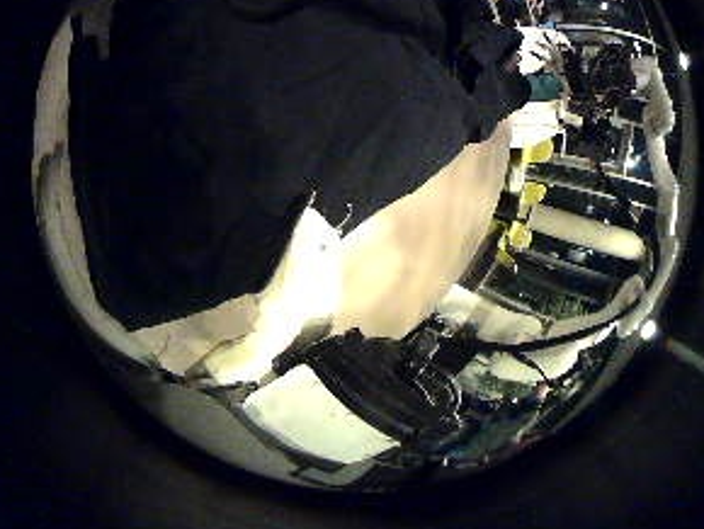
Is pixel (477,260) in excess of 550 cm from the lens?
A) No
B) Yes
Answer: A) No
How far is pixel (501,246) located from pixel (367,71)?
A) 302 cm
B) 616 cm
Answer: A) 302 cm
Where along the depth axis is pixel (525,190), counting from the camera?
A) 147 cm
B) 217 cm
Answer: B) 217 cm
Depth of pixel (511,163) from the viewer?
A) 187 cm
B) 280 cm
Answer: A) 187 cm
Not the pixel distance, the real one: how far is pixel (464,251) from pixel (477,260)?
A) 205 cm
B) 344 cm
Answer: B) 344 cm
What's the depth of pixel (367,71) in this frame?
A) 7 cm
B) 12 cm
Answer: A) 7 cm
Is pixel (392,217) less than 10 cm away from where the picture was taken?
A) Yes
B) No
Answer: B) No
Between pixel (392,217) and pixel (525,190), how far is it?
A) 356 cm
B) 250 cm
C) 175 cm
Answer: A) 356 cm
